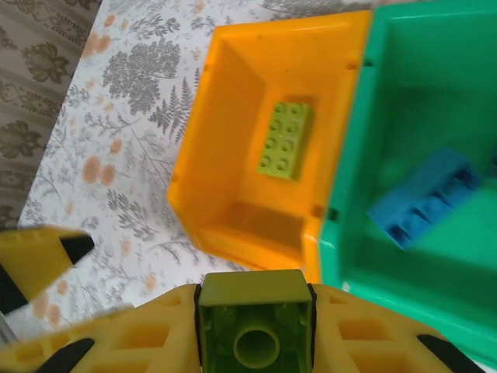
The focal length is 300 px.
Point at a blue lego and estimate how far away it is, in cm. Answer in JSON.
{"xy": [423, 198], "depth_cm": 18.2}
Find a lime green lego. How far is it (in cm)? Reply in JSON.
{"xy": [253, 291], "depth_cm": 8.2}
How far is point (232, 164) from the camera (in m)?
0.275
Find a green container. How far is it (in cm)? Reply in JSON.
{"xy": [350, 257], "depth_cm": 19.5}
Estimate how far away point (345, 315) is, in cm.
7.0
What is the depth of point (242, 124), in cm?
27.7
